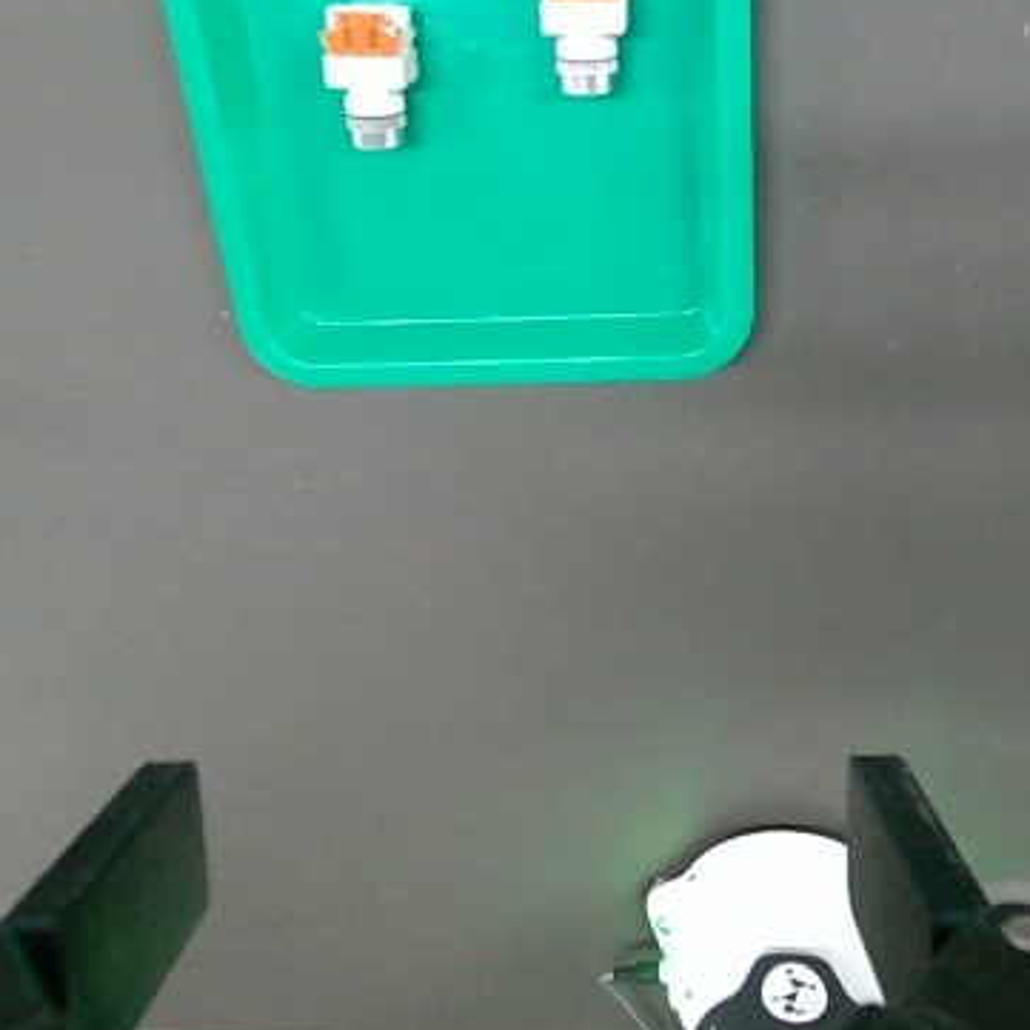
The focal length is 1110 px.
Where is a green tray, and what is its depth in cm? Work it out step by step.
Location: (549, 238)
Edges: (179, 52), (749, 45)
Size in the image = √((749 - 179)² + (52 - 45)²) = 570 px
Real size ≈ 26.2 cm
Distance from the camera = focal length × real size / size in the image = 1110 × 26.2 / 570 = 51.0 cm
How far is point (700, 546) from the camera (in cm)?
64.1
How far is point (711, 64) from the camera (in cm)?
50.1
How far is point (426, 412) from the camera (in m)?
0.620
